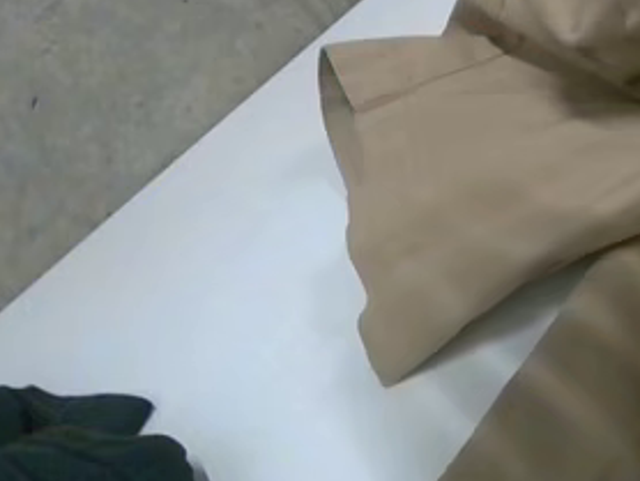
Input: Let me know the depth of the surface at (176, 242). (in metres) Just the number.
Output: 0.593
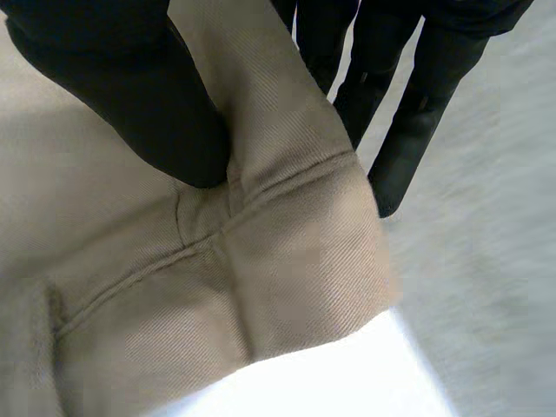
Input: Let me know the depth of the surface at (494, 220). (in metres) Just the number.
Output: 0.493
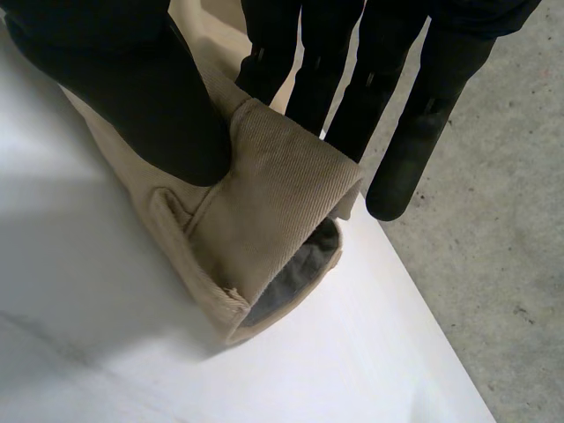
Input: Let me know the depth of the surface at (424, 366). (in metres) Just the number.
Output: 0.356
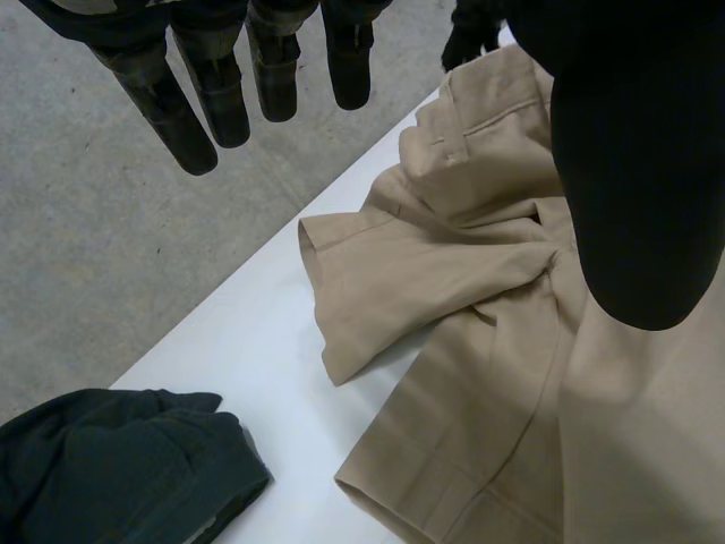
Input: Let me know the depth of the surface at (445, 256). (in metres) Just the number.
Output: 0.326
